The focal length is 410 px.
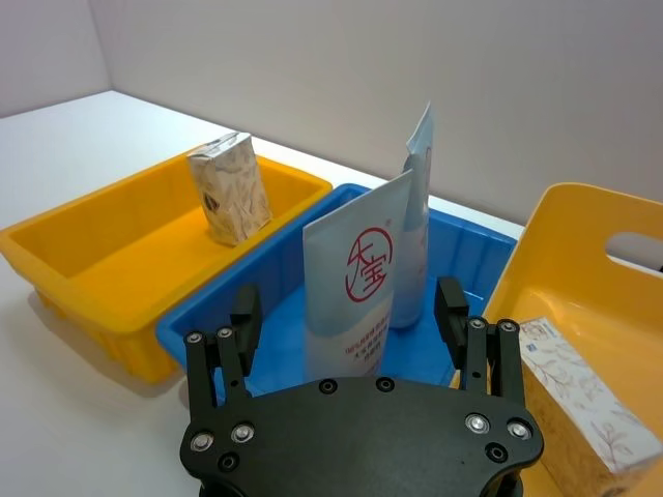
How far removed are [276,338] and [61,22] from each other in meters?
0.720

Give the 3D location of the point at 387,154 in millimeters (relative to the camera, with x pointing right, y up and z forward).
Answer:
(68, 114, 506)

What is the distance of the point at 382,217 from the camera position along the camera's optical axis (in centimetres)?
18.3

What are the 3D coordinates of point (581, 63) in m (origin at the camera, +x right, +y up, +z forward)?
(0.208, 0.153, 0.337)

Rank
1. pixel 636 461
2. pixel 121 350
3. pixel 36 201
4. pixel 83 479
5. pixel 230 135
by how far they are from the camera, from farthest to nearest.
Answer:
1. pixel 36 201
2. pixel 230 135
3. pixel 121 350
4. pixel 83 479
5. pixel 636 461

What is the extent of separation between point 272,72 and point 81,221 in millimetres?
314

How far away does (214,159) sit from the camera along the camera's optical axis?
1.155 ft

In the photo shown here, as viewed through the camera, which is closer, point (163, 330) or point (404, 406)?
point (404, 406)

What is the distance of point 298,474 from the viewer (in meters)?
0.093

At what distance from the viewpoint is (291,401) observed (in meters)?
0.114

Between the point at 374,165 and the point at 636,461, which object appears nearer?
the point at 636,461

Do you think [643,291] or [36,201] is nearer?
[643,291]

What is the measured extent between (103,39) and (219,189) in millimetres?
583

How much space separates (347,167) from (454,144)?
0.160 m

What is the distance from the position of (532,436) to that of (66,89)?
898 mm

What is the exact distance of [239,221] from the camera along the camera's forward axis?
0.393 meters

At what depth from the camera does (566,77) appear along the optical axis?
1.143 ft

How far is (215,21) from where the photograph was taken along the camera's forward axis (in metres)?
0.555

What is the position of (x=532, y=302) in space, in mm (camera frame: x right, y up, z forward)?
(177, -50, 358)

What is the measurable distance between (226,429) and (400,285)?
19.6 centimetres

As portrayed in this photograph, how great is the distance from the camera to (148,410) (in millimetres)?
272

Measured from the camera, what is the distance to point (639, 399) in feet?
0.934

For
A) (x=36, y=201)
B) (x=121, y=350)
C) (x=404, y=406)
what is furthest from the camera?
(x=36, y=201)
